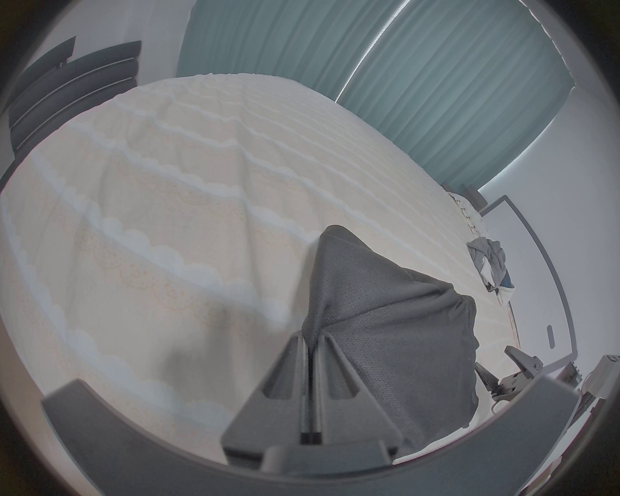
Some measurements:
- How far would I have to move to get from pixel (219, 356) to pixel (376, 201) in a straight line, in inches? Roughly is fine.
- roughly 11 in
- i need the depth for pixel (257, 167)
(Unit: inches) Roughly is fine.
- roughly 7 in
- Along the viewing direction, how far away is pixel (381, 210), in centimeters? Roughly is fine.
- roughly 26 cm
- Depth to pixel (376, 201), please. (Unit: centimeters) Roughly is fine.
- roughly 27 cm
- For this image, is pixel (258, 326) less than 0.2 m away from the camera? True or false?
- true
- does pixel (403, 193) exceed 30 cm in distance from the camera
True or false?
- true
